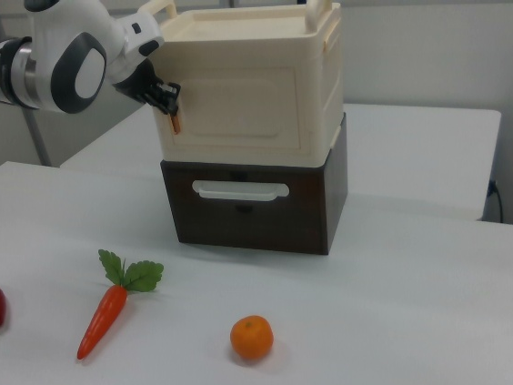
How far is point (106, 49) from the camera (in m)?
0.824
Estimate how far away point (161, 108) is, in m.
1.054
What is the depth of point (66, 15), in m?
0.746
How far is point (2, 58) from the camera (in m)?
0.787
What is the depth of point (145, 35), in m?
0.861
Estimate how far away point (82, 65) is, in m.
0.762
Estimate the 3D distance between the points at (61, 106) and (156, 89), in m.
0.218
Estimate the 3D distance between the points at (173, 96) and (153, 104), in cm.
8.5
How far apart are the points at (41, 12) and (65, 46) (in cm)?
5.2
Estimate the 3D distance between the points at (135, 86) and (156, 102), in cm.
8.3
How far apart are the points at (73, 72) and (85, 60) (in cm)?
2.5
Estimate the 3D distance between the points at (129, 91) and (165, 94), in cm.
9.3
